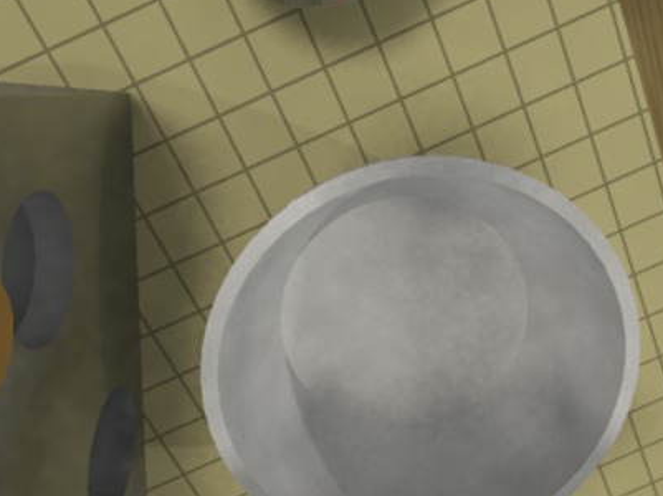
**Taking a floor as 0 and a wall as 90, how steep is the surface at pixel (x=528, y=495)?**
86 deg

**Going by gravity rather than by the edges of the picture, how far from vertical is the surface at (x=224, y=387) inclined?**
7 deg

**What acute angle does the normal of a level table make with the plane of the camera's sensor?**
75 deg

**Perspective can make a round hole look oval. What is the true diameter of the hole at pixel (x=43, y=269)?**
0.038 m

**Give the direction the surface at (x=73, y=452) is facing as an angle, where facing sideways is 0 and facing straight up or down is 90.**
0 deg

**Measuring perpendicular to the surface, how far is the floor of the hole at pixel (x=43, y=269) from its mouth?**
0.010 m

